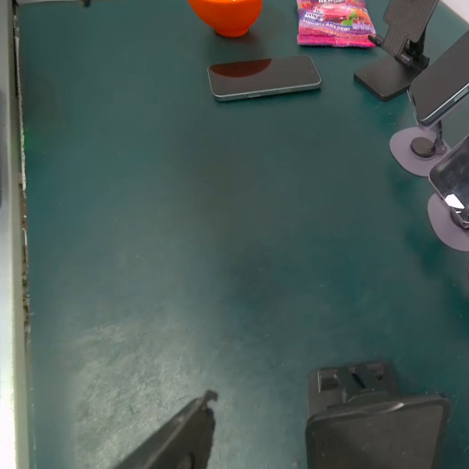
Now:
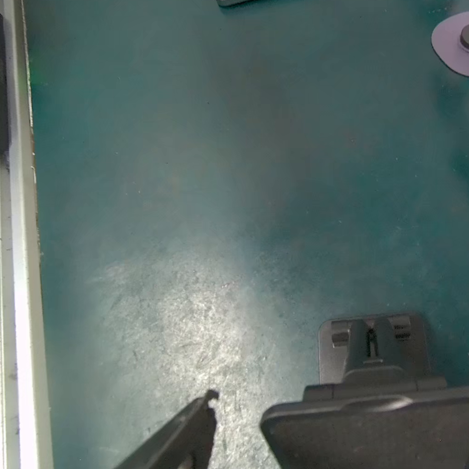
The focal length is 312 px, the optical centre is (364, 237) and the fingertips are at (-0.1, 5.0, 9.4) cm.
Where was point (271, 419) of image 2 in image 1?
[315, 422]
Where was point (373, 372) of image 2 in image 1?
[370, 395]
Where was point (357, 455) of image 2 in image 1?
[364, 453]
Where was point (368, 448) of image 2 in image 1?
[372, 445]
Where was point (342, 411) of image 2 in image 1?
[361, 413]
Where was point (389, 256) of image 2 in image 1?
[362, 315]
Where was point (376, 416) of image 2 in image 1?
[381, 417]
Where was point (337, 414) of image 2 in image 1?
[358, 416]
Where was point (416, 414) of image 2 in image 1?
[405, 415]
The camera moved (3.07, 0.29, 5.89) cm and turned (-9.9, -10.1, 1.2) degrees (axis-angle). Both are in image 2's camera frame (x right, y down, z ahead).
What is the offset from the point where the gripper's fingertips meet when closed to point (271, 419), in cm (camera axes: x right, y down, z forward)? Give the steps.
Match in image 1: (315, 422)
Lens distortion: small
With the camera's turn undone = (315, 422) rotated by (9.9, 10.1, -1.2) degrees = (375, 354)
Disparity in x = 375 - 271 = 104 px
Pixels from centre = 375 - 364 = 11 px
Depth = (focal length * move right - pixels from centre * move ahead) / disparity = (312 * 3.07 - 11 * 5.89) / 104 = (957.84 - 64.79) / 104 = 893.05 / 104 = 8.6 cm
Right of the camera ≈ -2.6 cm
Down from the camera ≈ 4.7 cm
From the fingertips = (right, down, depth) - fingertips = (-2.6, 4.7, 8.6) - (-0.1, 5.0, 9.4) = (-2.5, -0.3, -0.8) cm
Is that point where the fingertips would close? maybe
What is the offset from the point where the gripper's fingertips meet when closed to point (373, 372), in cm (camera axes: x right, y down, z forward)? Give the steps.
Match in image 1: (370, 395)
Lens distortion: small
With the camera's turn undone = (370, 395) rotated by (9.9, 10.1, -1.2) degrees = (426, 334)
Disparity in x = 426 - 373 = 53 px
Pixels from centre = 426 - 364 = 62 px
Depth = (focal length * move right - pixels from centre * move ahead) / disparity = (312 * 3.07 - 62 * 5.89) / 53 = (957.84 - 365.18) / 53 = 592.66 / 53 = 11.2 cm
Right of the camera ≈ 0.3 cm
Down from the camera ≈ 4.5 cm
From the fingertips = (right, down, depth) - fingertips = (0.3, 4.5, 11.2) - (-0.1, 5.0, 9.4) = (0.4, -0.5, 1.8) cm
Is that point where the fingertips would close? no
